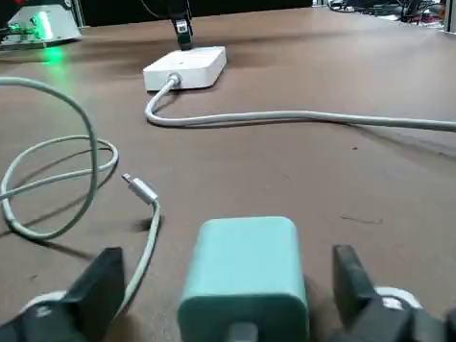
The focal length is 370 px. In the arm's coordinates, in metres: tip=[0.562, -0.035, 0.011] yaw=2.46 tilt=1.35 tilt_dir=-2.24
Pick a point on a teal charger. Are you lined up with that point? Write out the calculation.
Teal charger: at (242, 266)
Going straight down, the gripper lands at: (231, 251)
Gap right in the picture ≈ 0.006 m
Gap up in the picture ≈ -0.025 m
Picture right, in the arm's axes = (cos(yaw), sin(yaw)) = (cos(2.46), sin(2.46)) = (-0.777, 0.630)
Picture up, in the arm's axes = (-sin(yaw), cos(yaw)) = (-0.630, -0.777)
Move = gap right × picture right + gap up × picture up = 0.006 × (-0.777, 0.630) + (-0.025) × (-0.630, -0.777) = (0.011, 0.023) m
Target = tip + move = (0.562, -0.035) + (0.011, 0.023) = (0.573, -0.012) m
Distance to move = √(0.011² + 0.023²) = 0.025 m
Lined up (within 0.02 m)? 0.025 ≥ 0.02, so no
